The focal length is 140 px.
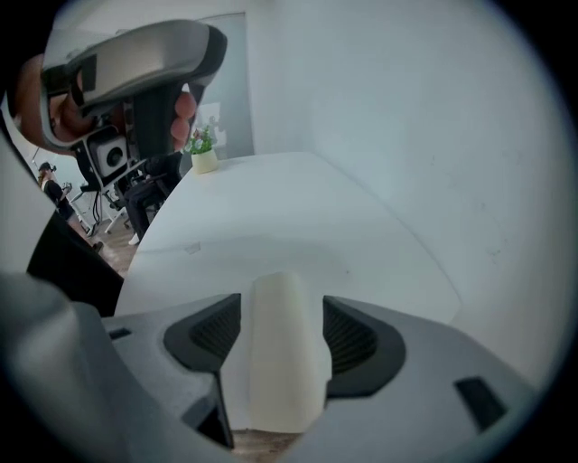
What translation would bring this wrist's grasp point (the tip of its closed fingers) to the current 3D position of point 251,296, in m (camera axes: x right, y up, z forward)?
(-0.046, -0.042, 0.075)

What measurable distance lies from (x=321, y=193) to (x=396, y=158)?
0.708 feet

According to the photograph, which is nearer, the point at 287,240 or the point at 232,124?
the point at 287,240

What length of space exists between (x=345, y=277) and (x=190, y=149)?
0.66 metres

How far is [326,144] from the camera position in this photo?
53.8 cm

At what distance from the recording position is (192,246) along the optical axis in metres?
0.24

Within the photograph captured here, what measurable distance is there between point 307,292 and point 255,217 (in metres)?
0.20

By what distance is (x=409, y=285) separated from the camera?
0.600 ft

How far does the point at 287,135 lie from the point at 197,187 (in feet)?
2.66

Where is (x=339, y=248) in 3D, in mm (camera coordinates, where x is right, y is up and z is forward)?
(94, -34, 245)

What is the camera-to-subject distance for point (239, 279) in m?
0.20

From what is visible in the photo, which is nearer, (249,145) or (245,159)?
(245,159)

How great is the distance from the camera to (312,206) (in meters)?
0.33

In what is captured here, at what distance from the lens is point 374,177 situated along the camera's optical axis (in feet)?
1.14

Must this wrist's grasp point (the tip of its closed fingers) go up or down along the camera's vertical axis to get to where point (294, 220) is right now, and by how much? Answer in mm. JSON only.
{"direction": "up", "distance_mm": 75}

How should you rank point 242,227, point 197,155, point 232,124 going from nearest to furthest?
point 242,227 < point 197,155 < point 232,124

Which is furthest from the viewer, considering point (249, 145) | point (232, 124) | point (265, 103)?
point (249, 145)

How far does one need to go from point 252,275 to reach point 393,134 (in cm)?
43.6

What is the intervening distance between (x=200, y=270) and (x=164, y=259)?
0.316 feet

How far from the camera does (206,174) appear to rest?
50.0 centimetres

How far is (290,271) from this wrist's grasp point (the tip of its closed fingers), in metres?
0.11

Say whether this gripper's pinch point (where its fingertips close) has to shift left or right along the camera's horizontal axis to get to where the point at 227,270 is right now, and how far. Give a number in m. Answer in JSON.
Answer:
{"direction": "left", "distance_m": 0.094}

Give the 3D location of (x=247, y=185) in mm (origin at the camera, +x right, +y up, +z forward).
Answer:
(-130, 141, 413)

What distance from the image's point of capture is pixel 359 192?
39.4 cm

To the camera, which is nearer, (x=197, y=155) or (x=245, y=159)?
(x=197, y=155)

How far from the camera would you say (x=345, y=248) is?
24.5 cm

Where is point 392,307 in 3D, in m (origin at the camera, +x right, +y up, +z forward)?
(0.157, -0.117, 0.161)
